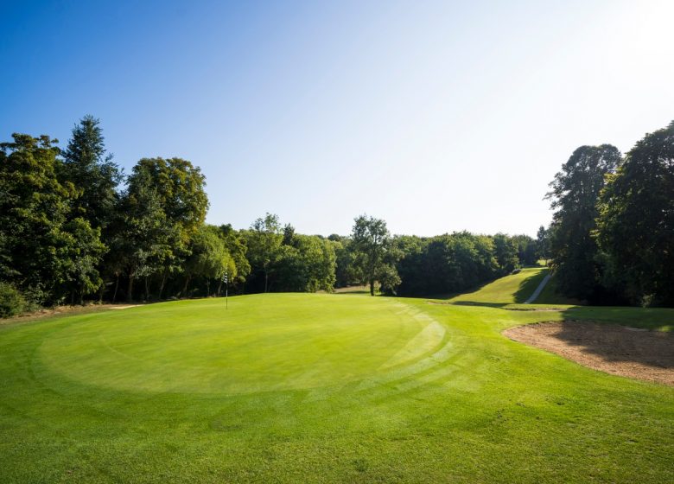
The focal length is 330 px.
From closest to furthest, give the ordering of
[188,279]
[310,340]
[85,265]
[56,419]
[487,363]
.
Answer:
[56,419] → [487,363] → [310,340] → [85,265] → [188,279]

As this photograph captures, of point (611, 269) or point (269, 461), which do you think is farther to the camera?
point (611, 269)

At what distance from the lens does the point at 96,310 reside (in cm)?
3266

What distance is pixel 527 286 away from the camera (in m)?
67.6

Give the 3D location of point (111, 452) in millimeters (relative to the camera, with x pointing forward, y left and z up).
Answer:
(6074, 4189, -3901)

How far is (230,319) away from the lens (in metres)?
21.4

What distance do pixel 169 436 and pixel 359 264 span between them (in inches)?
2503

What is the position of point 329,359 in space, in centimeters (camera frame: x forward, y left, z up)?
(1142, 26, -408)

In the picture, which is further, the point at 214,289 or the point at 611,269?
the point at 214,289

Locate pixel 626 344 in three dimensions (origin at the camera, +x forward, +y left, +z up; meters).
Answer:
(14.40, -12.70, -4.50)

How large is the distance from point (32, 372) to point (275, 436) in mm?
9836

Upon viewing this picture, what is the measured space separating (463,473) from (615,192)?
114 ft

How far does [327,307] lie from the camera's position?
27.5 metres

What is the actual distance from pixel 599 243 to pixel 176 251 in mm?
49461

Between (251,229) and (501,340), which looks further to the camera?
(251,229)

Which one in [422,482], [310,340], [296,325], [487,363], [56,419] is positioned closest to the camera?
[422,482]

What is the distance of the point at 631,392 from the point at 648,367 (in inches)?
152

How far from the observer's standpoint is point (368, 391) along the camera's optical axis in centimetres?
866

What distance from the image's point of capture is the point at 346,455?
5895mm

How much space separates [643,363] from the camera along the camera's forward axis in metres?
11.5

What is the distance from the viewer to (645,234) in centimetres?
2745

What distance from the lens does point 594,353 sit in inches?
514

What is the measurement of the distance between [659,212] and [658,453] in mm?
30484
